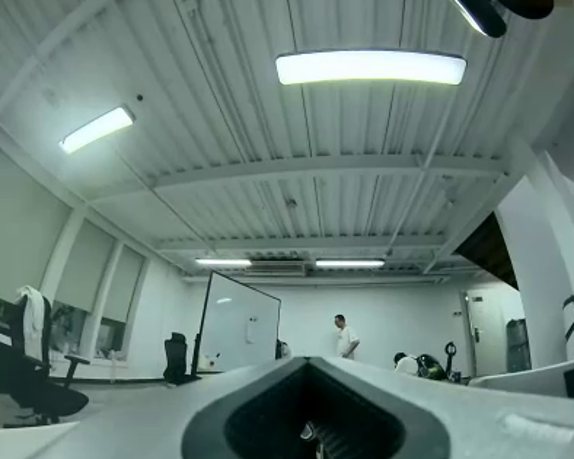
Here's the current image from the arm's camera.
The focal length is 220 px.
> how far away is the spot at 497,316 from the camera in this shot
I'd estimate 336.4 centimeters.
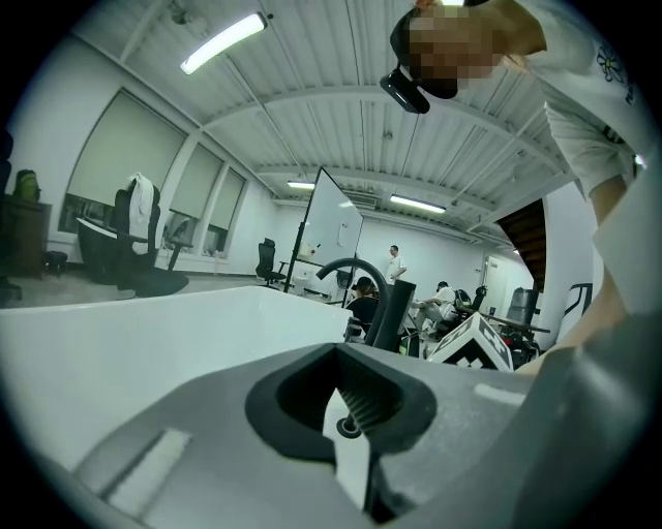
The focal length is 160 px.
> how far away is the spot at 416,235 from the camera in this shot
I'd estimate 377.4 centimeters.
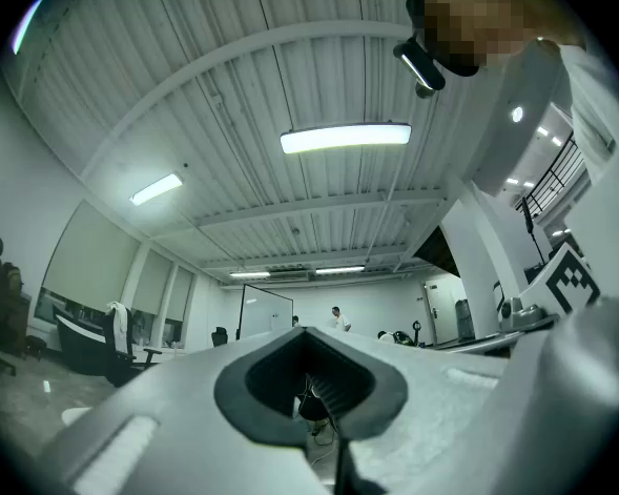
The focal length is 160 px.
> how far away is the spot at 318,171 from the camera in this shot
I'd estimate 182.9 centimeters.
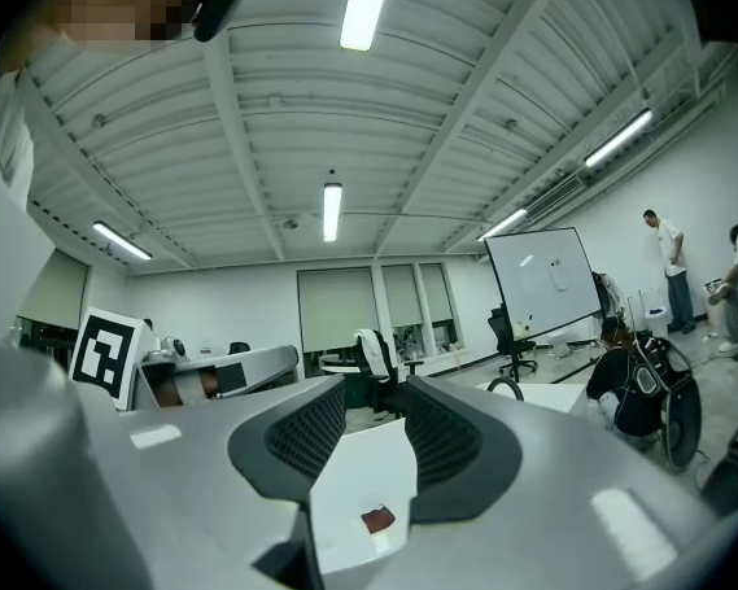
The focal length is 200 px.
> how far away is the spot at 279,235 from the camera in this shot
I'd estimate 297.3 centimeters.
